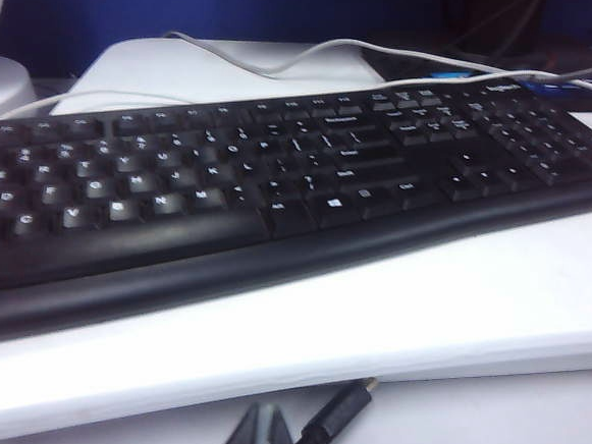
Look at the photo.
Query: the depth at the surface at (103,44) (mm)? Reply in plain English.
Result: It's about 540 millimetres away.
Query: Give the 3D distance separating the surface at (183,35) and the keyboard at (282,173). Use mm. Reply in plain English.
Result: That's roughly 351 millimetres.
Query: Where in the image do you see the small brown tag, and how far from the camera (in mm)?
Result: No small brown tag in view, so I can't say.
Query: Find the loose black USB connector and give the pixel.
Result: (337,411)
